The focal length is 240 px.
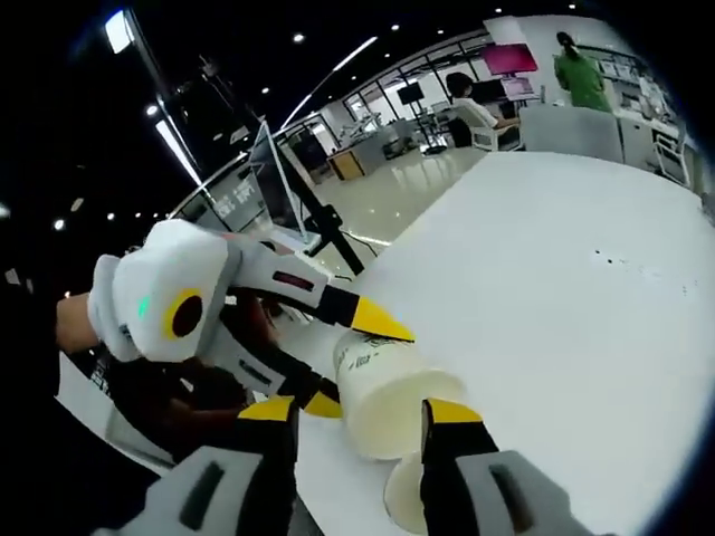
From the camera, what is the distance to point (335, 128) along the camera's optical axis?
517.3cm

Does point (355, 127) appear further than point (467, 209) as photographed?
Yes

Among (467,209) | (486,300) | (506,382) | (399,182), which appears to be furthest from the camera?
(399,182)

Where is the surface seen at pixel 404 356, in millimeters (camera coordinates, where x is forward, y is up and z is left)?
(129, -41, -26)

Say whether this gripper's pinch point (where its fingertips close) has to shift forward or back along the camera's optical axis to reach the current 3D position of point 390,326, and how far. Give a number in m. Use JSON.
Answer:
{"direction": "forward", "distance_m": 0.027}

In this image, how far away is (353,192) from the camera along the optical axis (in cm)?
398.6

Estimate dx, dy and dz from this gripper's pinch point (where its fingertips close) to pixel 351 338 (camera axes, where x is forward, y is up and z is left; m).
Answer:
(0.044, 0.015, 0.017)

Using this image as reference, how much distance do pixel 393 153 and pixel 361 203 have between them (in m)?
2.109

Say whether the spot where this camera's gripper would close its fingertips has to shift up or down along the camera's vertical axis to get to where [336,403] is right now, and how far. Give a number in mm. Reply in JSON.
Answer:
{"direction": "down", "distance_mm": 33}

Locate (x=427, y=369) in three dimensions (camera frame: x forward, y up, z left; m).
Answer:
(0.111, -0.043, -0.035)

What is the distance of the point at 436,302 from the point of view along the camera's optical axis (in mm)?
389

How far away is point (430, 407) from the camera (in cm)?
9.2

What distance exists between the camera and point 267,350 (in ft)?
0.522

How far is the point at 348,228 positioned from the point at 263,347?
2807 millimetres

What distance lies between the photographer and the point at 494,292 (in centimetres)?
33.8

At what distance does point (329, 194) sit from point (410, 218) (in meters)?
3.034

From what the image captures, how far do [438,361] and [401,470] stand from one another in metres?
0.188

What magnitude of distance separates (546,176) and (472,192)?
0.259 metres

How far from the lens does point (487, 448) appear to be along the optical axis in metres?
0.056

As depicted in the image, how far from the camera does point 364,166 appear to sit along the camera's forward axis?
427.0cm

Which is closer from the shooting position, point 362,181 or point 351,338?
point 351,338

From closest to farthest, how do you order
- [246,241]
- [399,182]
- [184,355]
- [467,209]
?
[184,355], [246,241], [467,209], [399,182]

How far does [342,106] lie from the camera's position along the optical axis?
16.306 ft

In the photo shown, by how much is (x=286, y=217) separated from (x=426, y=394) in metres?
0.444

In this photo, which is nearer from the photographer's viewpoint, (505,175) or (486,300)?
(486,300)

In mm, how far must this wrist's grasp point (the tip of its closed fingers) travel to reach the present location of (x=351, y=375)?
16

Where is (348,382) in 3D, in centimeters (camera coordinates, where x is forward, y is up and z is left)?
(12.9, -5.7, 0.7)
